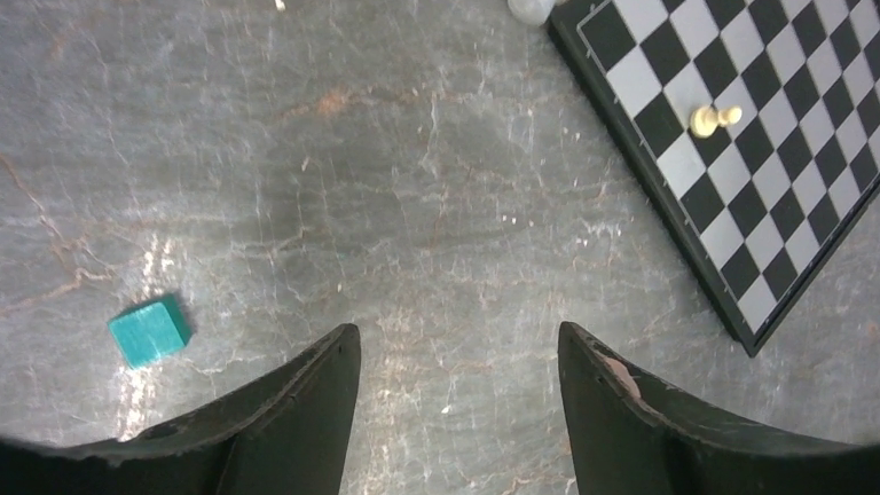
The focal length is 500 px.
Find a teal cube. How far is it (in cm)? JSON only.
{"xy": [150, 329], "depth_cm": 23.0}
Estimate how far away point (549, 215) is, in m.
0.341
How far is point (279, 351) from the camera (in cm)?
27.8
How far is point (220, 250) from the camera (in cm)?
26.1
